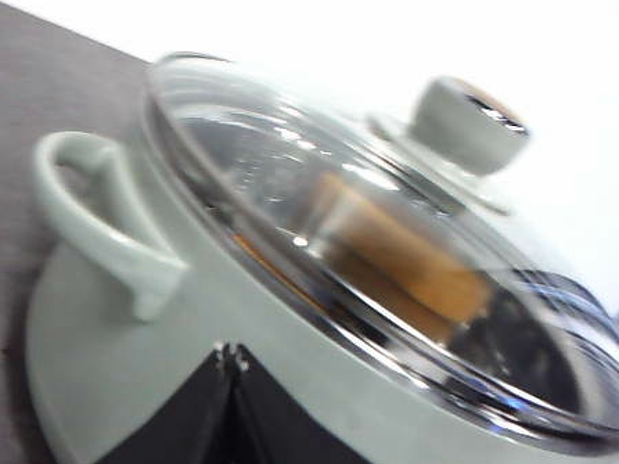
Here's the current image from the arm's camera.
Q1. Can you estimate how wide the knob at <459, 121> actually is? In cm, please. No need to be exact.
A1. 3cm.

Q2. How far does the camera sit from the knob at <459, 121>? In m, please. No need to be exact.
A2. 0.24m.

